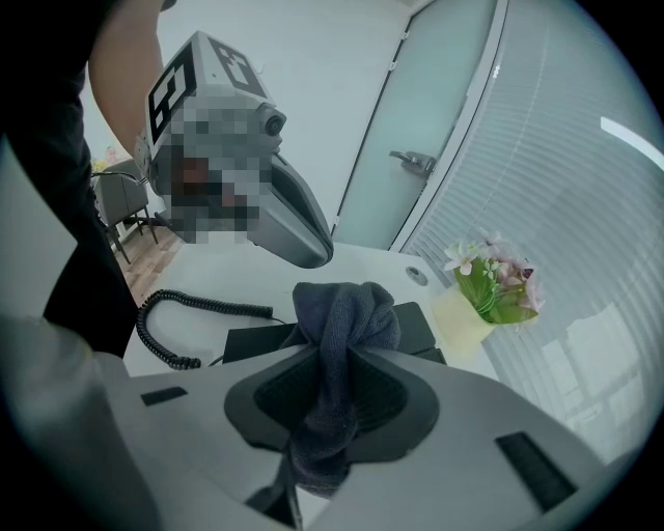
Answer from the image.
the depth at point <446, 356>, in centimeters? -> ~21.5 cm.
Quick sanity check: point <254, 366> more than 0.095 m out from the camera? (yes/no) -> No.
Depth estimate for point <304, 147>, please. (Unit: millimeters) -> ~1027 mm.
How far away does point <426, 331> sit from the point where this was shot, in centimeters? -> ~11.6 cm.
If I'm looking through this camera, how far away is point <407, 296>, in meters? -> ~0.303 m.
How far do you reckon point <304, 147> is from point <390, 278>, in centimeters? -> ~121.3 cm.
